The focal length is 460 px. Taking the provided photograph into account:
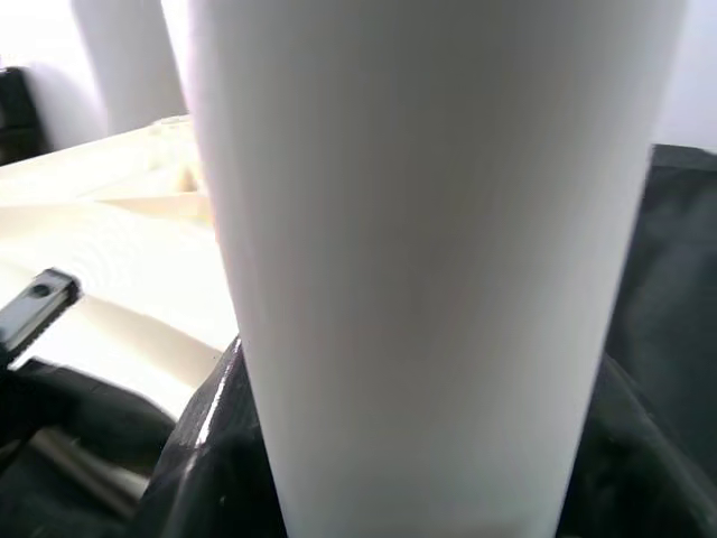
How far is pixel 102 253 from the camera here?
30.9cm

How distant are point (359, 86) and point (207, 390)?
48mm

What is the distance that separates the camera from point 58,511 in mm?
144

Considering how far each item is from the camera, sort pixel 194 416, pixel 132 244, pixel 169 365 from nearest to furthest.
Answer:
pixel 194 416 → pixel 169 365 → pixel 132 244

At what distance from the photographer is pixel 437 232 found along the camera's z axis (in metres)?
0.05

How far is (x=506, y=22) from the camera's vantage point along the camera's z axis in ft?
0.12

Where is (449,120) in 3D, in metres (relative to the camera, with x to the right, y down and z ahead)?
(0.008, -0.013, 0.041)

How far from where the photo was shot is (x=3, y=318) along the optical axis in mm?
149

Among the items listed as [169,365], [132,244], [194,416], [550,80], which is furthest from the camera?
[132,244]

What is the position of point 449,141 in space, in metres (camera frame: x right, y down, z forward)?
(0.009, -0.011, 0.042)

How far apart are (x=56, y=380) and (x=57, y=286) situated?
3.4 cm

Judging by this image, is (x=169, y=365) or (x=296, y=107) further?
(x=169, y=365)

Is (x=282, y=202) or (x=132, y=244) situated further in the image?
(x=132, y=244)

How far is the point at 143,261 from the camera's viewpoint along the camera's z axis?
29.7 centimetres

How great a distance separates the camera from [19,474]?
0.15 m

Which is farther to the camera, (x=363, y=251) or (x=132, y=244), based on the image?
(x=132, y=244)

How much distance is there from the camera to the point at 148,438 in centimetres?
14.5

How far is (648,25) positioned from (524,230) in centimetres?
2.1

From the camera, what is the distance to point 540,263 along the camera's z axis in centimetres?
4.8

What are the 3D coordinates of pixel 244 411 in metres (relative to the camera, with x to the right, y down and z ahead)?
(-0.015, 0.020, 0.061)

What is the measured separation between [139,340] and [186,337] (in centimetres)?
2.8

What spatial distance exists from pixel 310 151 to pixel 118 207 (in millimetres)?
359
